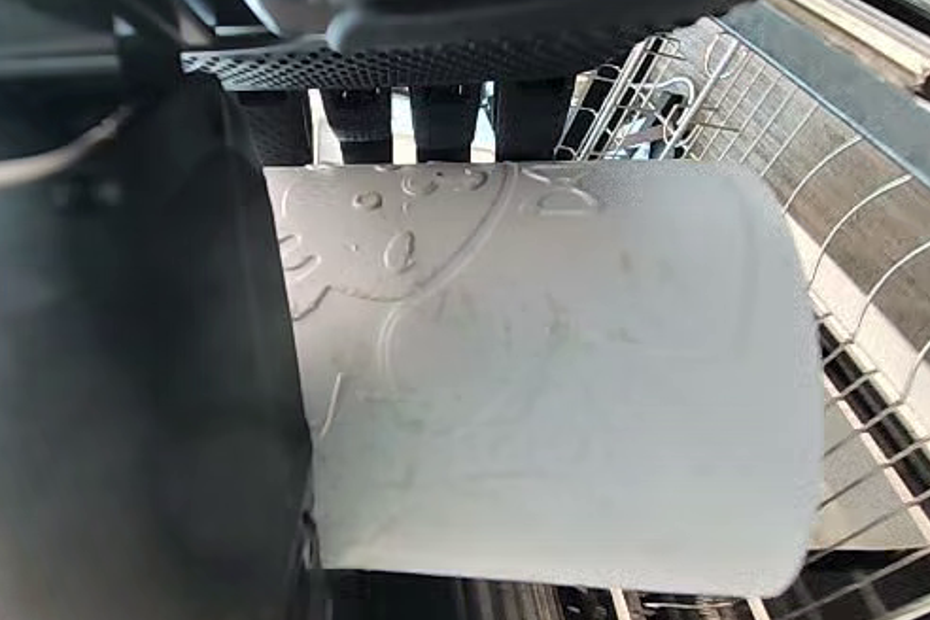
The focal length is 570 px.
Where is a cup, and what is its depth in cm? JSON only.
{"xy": [551, 371], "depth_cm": 7.2}
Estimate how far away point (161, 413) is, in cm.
4.8
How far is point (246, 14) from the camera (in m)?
0.059
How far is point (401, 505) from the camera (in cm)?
7.2
